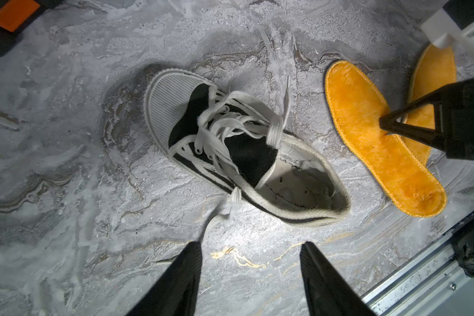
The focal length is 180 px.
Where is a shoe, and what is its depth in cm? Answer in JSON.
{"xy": [221, 134], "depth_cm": 15.6}
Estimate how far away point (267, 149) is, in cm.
16.6
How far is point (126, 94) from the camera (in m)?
0.21
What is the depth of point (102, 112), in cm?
20.4
